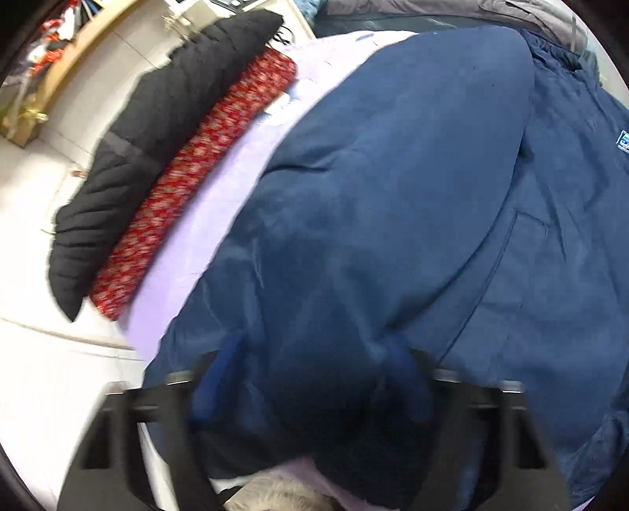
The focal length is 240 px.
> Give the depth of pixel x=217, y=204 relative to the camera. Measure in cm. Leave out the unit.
30.3
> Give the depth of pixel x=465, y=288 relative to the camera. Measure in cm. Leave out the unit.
11.7
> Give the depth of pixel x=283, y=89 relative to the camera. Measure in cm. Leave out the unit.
30.2
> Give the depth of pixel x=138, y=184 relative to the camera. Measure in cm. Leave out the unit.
22.9
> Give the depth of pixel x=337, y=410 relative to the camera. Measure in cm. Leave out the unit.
10.1
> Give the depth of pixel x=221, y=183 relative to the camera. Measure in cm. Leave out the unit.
31.3
